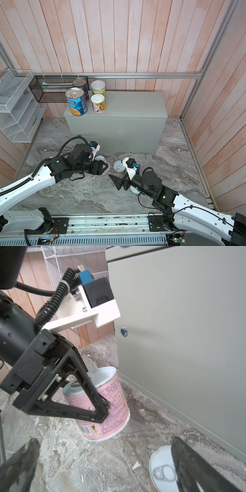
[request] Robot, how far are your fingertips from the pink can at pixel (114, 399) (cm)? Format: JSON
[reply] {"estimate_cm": 6.9}
